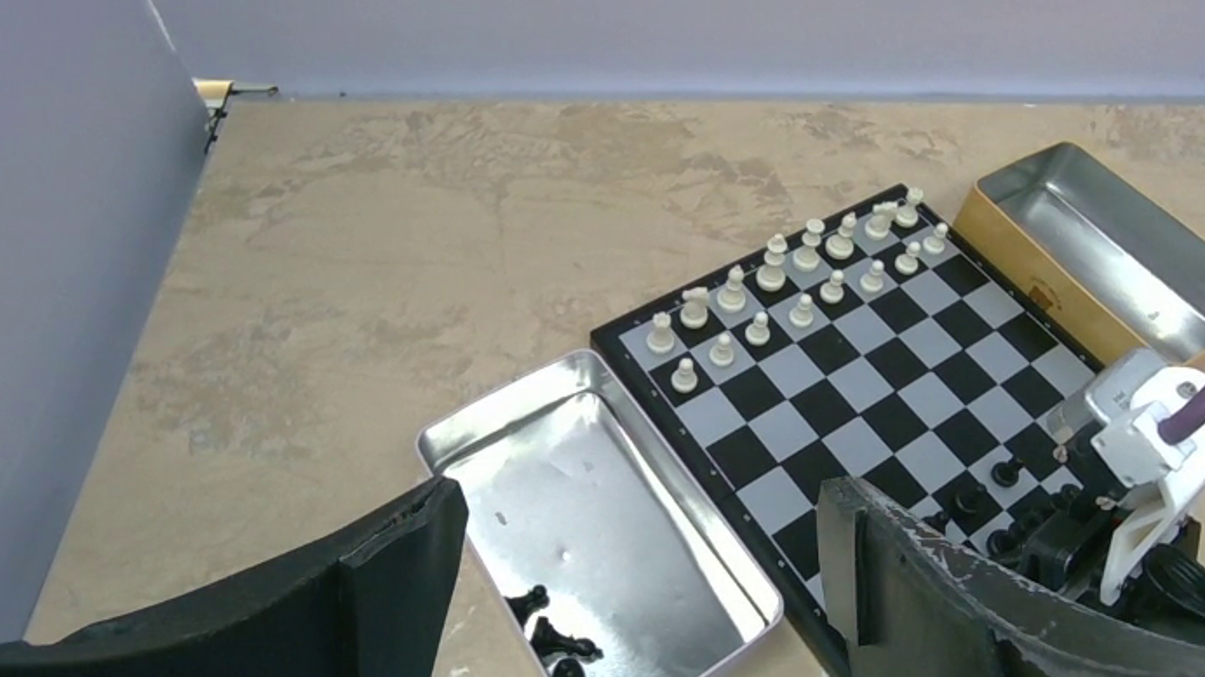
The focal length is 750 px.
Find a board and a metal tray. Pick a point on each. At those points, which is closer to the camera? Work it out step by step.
Board: pixel (902, 394), depth ≈ 47.5 cm
Metal tray: pixel (594, 517), depth ≈ 43.0 cm
Depths: 43.0 < 47.5
Closer to the camera: metal tray
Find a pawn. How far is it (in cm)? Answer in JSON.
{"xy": [908, 263], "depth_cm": 53.1}
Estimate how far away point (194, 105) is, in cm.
61.1
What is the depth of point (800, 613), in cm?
39.7
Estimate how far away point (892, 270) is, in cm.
53.2
